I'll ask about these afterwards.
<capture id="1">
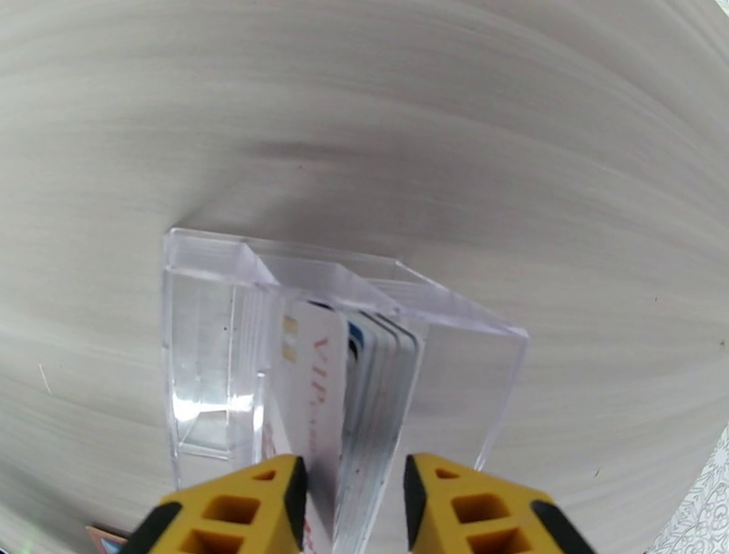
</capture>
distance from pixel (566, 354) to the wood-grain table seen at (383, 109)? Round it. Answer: 14 cm.
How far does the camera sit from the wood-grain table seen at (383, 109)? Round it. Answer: 13 cm.
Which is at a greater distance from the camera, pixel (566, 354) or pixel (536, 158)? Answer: Pixel (566, 354).
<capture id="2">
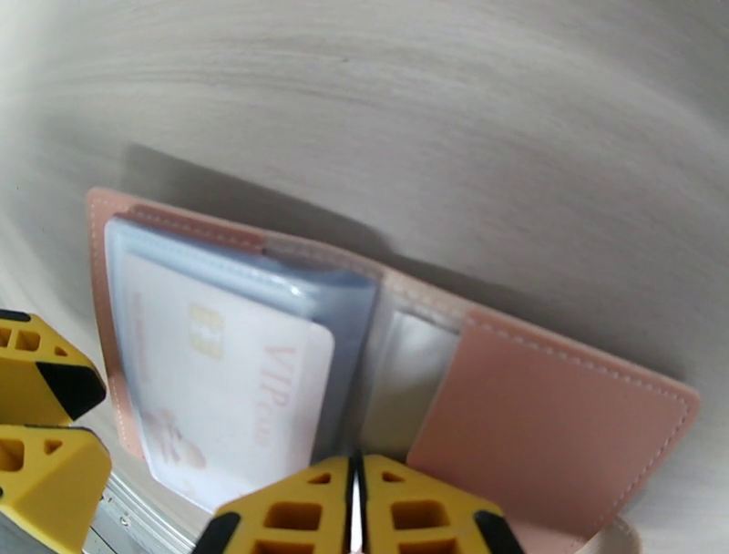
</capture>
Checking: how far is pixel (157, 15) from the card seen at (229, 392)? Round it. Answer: 11 cm.
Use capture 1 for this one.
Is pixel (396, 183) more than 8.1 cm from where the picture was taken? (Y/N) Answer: Y.
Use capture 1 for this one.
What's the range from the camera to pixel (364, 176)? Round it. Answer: 14 cm.
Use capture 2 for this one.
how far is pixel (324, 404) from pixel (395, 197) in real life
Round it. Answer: 4 cm.
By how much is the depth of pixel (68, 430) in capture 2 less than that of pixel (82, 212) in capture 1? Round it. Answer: 6 cm.
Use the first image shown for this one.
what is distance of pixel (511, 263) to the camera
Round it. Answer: 15 cm.
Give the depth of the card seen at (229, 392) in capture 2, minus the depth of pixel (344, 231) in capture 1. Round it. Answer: -7 cm.
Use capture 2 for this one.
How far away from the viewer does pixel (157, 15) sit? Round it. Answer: 8 cm.
